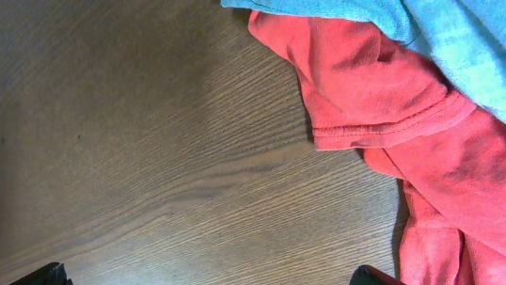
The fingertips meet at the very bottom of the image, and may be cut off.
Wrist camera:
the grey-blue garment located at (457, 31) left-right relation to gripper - right
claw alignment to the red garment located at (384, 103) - right by 4.0 inches, up by 1.3 inches
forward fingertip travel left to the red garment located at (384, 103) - 4.1 inches
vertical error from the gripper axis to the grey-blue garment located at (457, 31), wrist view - up by 2.8 inches
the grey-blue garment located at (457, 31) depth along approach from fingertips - 3.3 inches
